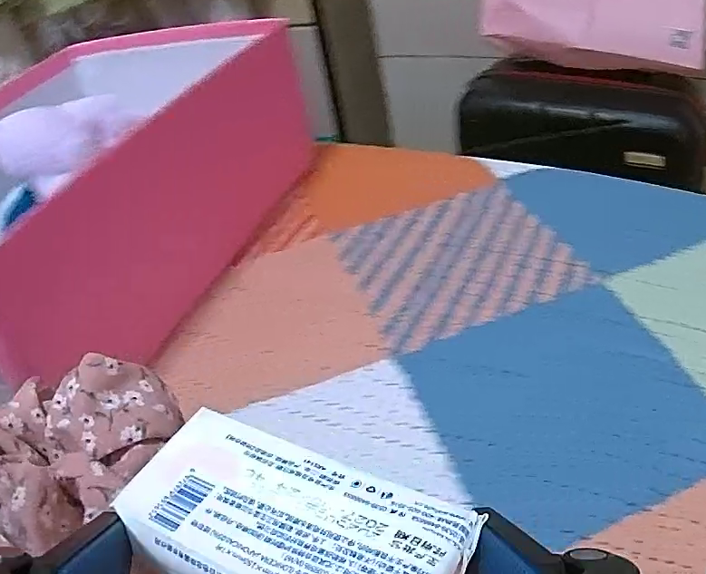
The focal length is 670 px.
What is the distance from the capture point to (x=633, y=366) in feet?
0.932

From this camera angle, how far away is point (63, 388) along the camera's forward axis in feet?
0.617

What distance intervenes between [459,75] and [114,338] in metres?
0.952

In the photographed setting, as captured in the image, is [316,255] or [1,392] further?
[316,255]

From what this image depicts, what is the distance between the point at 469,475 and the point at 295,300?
145 mm

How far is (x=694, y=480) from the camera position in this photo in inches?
9.15

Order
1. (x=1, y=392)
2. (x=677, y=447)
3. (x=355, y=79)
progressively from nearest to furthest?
(x=677, y=447)
(x=1, y=392)
(x=355, y=79)

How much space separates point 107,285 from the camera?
0.977ft

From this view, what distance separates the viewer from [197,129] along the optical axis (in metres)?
0.345

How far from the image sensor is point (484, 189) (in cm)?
42.3

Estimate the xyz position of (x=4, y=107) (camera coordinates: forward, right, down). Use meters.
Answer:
(0.446, -0.255, -0.142)

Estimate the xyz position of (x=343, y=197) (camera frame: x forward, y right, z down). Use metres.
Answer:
(0.440, -0.006, -0.059)

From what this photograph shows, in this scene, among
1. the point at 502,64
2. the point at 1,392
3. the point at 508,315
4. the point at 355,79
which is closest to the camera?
the point at 1,392

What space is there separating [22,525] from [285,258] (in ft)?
0.830

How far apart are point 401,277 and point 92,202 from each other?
16.4 centimetres

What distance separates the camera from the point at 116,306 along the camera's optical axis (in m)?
0.305

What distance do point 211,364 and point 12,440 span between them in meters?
0.154

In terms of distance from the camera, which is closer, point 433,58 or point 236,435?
point 236,435

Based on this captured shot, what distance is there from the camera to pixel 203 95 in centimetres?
34.6

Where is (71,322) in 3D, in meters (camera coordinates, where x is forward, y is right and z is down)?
(0.278, -0.123, 0.014)

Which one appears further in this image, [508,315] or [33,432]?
[508,315]

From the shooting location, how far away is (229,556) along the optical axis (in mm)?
124

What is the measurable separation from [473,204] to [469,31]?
76.5cm
